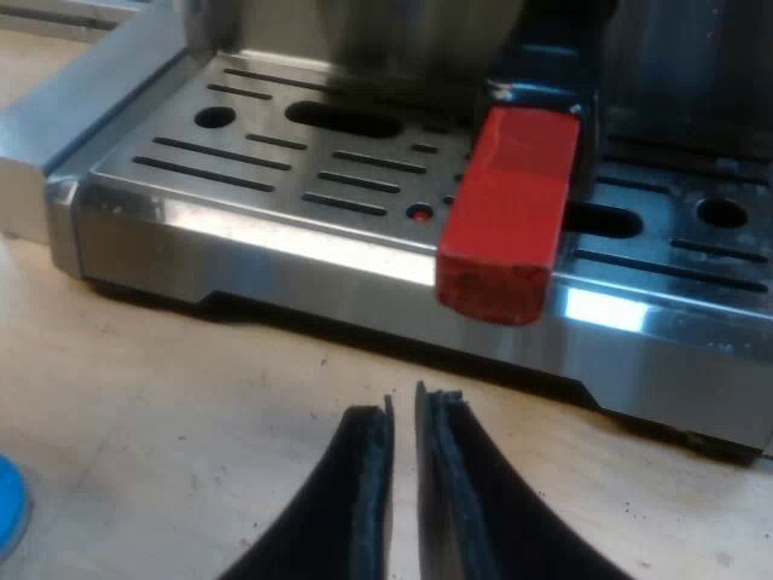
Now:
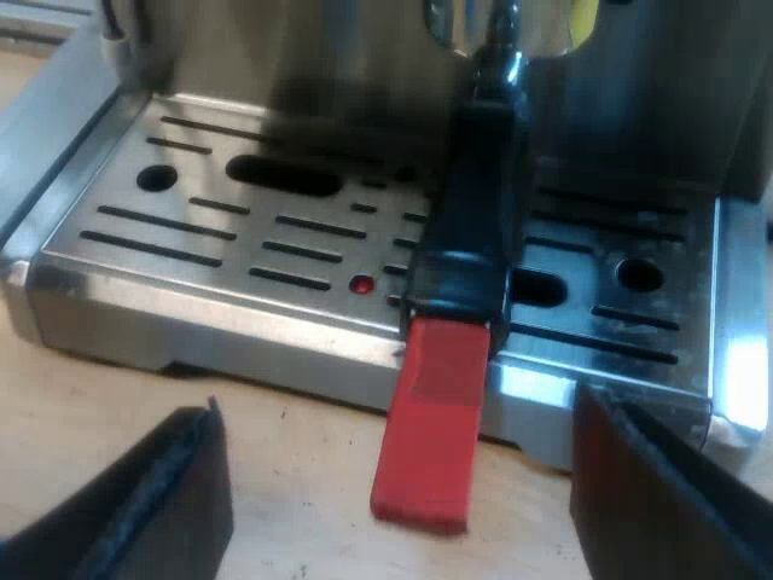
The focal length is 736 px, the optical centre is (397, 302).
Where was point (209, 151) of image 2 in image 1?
[269, 97]
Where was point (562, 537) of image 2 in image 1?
[633, 494]
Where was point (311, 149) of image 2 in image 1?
[371, 99]
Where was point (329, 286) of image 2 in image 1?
[385, 213]
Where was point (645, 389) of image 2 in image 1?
[732, 315]
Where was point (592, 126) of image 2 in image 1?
[668, 71]
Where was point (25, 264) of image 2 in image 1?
[74, 183]
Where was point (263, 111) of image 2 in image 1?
[326, 67]
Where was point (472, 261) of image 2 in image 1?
[559, 55]
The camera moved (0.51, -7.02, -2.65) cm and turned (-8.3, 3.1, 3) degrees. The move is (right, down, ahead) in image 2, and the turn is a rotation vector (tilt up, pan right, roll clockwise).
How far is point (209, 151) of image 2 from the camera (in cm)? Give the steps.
Same point in image 1: (269, 97)
Lens distortion: small
Corrected for the turn = (269, 97) rotated by (8.3, -3.1, -3) degrees = (205, -18)
Parallax in y = -18 - 151 = -169 px
Pixels from centre = -18 - 302 = -320 px
Depth = (focal length * move down - pixels from centre * move ahead) / parallax = (736 * (-7.02) - (-320) * (-2.65)) / (-169) = (-5166.72 - 848) / (-169) = -6014.72 / (-169) = 35.6 cm
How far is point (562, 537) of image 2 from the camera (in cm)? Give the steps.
Same point in image 1: (633, 494)
Lens distortion: small
Corrected for the turn = (633, 494) rotated by (8.3, -3.1, -3) degrees = (591, 371)
Parallax in y = 371 - 537 = -166 px
Pixels from centre = 371 - 302 = 69 px
Depth = (focal length * move down - pixels from centre * move ahead) / parallax = (736 * (-7.02) - 69 * (-2.65)) / (-166) = (-5166.72 - (-182.85)) / (-166) = -4983.87 / (-166) = 30.0 cm
